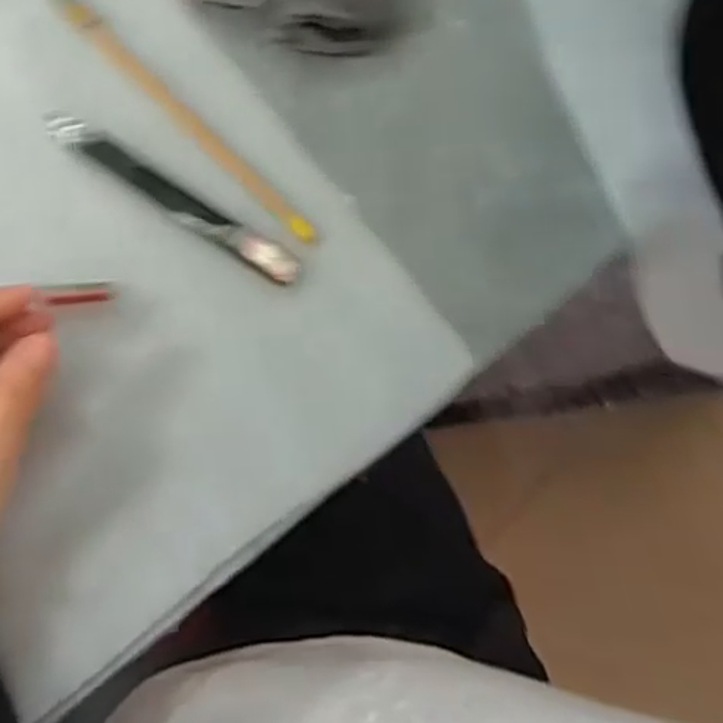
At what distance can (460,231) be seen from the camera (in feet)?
1.460

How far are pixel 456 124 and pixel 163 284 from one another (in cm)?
17.0

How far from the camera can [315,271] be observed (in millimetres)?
402

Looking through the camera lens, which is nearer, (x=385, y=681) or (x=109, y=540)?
(x=385, y=681)

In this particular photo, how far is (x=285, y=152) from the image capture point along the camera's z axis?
0.407m

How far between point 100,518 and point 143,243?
0.124 m

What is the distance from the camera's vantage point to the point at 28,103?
37.4cm

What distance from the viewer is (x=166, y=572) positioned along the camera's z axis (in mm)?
381

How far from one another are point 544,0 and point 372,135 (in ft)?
0.400

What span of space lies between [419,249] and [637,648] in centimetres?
83.9

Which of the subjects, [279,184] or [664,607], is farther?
[664,607]

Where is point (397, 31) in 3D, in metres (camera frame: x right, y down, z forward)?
(0.019, -0.168, 0.422)

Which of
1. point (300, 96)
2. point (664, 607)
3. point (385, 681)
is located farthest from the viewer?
point (664, 607)

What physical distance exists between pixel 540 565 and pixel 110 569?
0.887 metres

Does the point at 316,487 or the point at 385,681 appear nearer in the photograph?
the point at 385,681

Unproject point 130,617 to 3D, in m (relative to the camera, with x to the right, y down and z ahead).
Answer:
(-0.101, 0.108, 0.376)

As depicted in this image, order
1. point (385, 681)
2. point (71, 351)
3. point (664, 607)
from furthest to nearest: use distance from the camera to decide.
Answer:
point (664, 607) → point (71, 351) → point (385, 681)

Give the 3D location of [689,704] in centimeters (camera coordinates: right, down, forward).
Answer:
(33.6, 35.5, 112.2)

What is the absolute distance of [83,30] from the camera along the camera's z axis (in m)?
0.382

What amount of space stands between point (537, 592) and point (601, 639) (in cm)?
8.2

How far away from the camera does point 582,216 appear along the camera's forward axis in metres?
0.446

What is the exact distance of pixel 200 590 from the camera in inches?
15.13

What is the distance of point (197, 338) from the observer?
1.275ft
